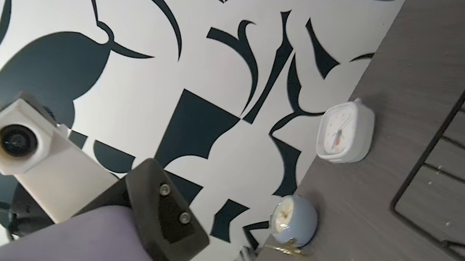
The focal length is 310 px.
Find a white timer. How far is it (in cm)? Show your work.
Pixel: (347, 121)
Endpoints: (340, 162), (350, 102)
Apparent size = sqrt((350 - 340)^2 + (162 - 102)^2) = 61 px
Real size: about 9.6 cm
Distance from the camera = focal length * real size / apparent size = 310 * 9.6 / 61 = 48.8 cm
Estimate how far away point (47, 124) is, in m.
0.186
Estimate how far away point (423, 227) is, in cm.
37.5
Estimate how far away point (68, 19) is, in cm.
55.7
